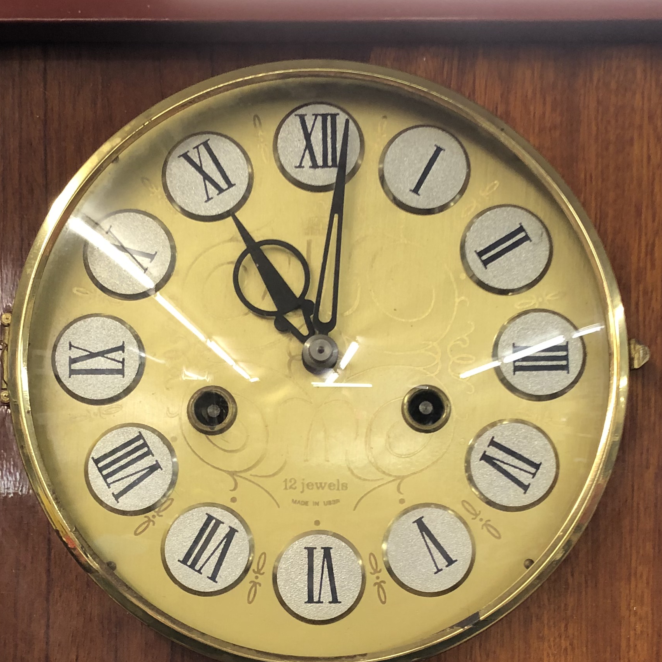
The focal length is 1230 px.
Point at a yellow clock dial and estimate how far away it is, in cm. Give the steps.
Position in the image: (318, 367)
Edges: (26, 273), (614, 457)
Size in the image = √((614 − 26)² + (457 − 273)²) = 616 px
Real size ≈ 18.4 cm
Distance = focal length × real size ÷ size in the image = 1230 × 18.4 ÷ 616 = 36.7 cm
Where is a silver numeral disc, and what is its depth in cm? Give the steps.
Position in the image: (512, 464)
Edges: (470, 447), (556, 482)
Size in the image = √((556 − 470)² + (482 − 447)²) = 93 px
Real size ≈ 2.7 cm
Distance = focal length × real size ÷ size in the image = 1230 × 2.7 ÷ 93 = 35.7 cm
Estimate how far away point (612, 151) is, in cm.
37.7
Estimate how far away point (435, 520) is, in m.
0.364
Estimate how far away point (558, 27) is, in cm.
37.1
